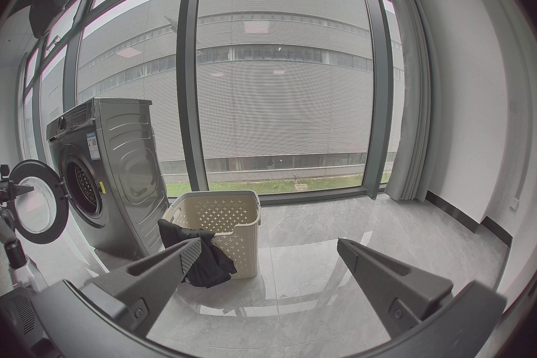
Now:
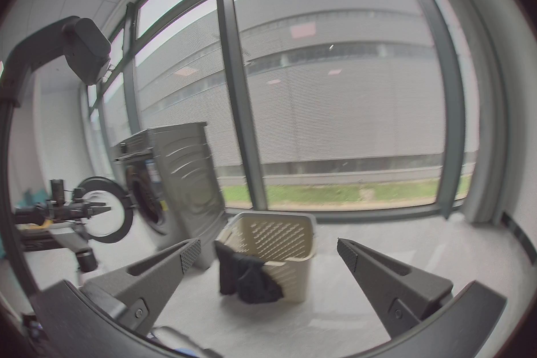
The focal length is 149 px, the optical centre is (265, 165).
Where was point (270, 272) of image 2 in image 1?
[220, 245]
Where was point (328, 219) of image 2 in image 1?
[267, 202]
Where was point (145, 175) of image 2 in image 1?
[84, 154]
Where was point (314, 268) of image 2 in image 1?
[260, 244]
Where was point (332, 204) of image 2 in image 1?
[270, 188]
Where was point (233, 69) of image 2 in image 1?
[186, 54]
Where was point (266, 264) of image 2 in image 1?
[215, 235]
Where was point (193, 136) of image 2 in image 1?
[136, 114]
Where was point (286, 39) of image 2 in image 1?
[240, 33]
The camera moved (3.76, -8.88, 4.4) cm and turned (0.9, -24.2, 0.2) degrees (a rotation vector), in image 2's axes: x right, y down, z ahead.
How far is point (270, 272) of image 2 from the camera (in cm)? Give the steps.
Match in image 1: (220, 245)
Lens distortion: too large to triangulate
Estimated depth ≈ 45.8 cm
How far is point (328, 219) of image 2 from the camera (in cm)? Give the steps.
Match in image 1: (267, 202)
Lens distortion: too large to triangulate
Estimated depth ≈ 101.2 cm
